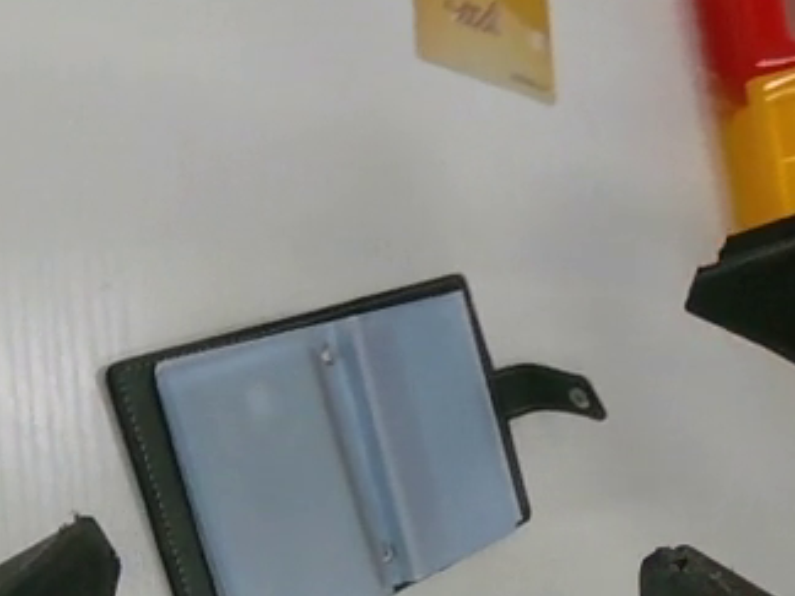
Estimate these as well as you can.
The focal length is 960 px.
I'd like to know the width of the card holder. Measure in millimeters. About 100 mm.
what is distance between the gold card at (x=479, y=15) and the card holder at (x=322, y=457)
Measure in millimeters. About 212 mm.
